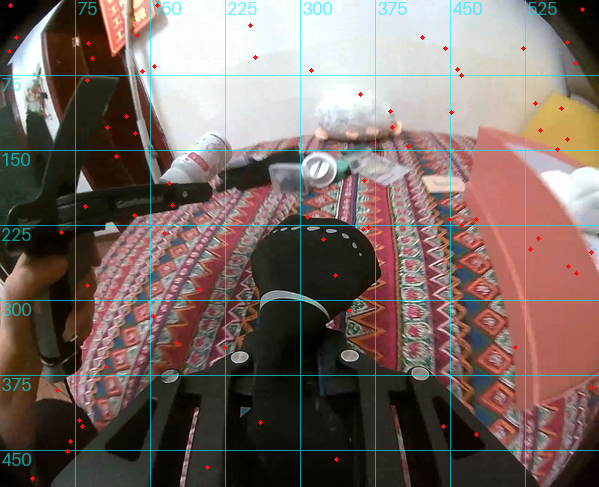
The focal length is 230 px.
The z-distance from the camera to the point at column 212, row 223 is 36.2 cm.
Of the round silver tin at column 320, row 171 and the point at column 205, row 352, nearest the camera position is the point at column 205, row 352.
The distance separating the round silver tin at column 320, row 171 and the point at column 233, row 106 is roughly 50.4 cm.
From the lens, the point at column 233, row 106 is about 61.3 cm away.
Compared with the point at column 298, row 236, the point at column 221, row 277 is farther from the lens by 14.4 cm.
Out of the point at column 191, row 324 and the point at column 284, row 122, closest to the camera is the point at column 191, row 324.
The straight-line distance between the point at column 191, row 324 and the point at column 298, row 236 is 17.6 cm.
